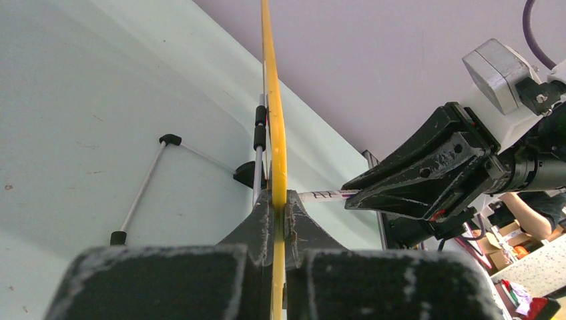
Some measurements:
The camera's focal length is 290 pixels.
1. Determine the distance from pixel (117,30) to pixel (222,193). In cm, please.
28.1
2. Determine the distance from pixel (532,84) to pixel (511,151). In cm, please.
9.0
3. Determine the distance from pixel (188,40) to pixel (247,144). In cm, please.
24.4
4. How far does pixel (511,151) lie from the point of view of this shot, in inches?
10.0
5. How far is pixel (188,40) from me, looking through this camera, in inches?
20.7
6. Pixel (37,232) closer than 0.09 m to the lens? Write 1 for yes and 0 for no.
0
